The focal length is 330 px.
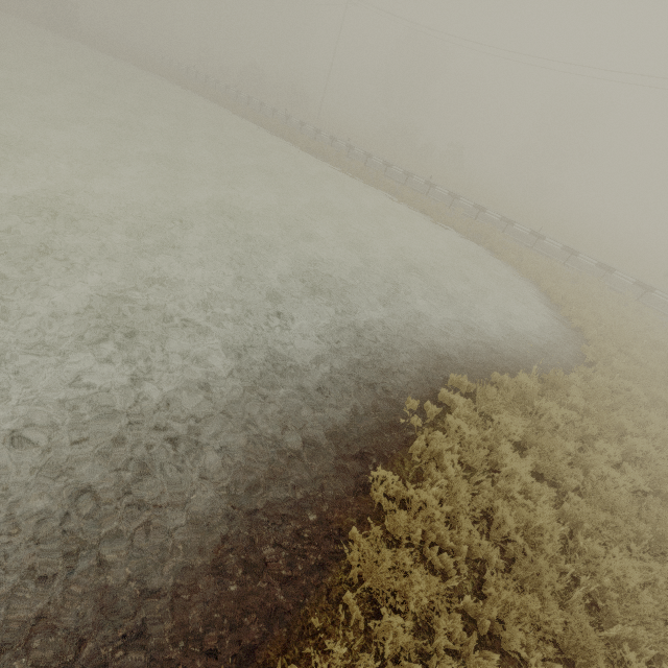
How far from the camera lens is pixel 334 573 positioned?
4.03m

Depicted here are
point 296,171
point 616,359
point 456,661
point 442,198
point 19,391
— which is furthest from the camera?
point 442,198

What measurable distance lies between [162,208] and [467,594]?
41.7 feet

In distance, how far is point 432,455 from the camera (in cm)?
574

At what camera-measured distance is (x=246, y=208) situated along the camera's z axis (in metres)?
13.5

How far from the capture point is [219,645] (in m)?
3.27

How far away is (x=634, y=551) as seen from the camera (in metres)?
5.57

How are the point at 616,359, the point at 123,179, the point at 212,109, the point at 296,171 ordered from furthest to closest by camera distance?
1. the point at 212,109
2. the point at 296,171
3. the point at 123,179
4. the point at 616,359

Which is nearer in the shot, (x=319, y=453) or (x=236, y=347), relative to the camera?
(x=319, y=453)

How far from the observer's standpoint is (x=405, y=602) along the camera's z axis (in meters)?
4.00

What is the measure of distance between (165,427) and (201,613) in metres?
2.41

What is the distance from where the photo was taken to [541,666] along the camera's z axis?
3.86 metres

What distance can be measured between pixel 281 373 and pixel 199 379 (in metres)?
1.48

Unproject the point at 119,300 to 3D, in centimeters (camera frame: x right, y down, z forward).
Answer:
(-449, -71, 698)

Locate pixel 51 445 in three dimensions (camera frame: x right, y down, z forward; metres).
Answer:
(-3.66, 1.44, 4.33)

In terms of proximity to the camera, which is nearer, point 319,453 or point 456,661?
point 456,661

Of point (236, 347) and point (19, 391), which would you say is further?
point (236, 347)

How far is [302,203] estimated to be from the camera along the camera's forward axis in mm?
16219

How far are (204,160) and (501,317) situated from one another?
15993mm
